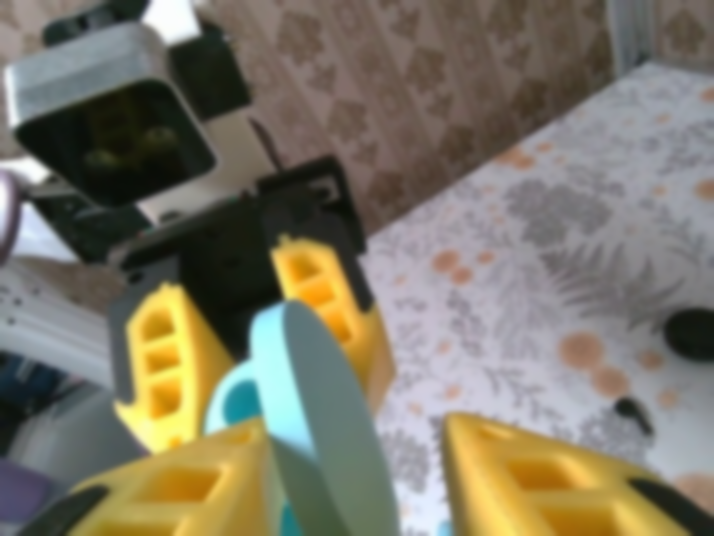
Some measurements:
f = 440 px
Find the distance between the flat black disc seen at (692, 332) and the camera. Roughly 0.360 metres
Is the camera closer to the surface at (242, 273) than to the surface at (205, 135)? No
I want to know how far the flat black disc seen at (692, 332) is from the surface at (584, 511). Roughly 0.390 metres
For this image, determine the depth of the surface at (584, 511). Roughly 0.059 metres
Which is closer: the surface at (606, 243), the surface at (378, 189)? The surface at (606, 243)
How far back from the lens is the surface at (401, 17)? Roughly 0.616 metres
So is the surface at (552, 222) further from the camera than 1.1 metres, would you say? No
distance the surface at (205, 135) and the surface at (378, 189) Roughly 0.641 metres
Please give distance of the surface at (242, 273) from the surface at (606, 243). Roughly 0.449 metres
